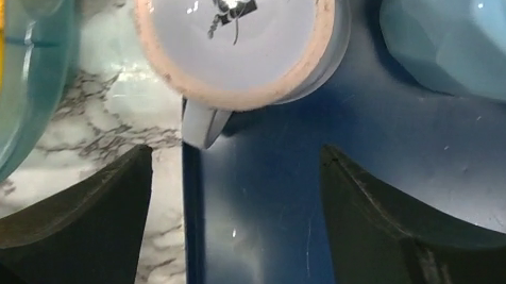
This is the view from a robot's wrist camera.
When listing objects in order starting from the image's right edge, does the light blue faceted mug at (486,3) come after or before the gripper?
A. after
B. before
B
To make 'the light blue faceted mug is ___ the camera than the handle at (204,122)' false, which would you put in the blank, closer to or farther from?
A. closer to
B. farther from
B
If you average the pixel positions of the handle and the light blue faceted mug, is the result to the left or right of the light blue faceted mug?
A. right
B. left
B
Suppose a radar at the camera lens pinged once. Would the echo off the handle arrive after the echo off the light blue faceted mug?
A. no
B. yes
B
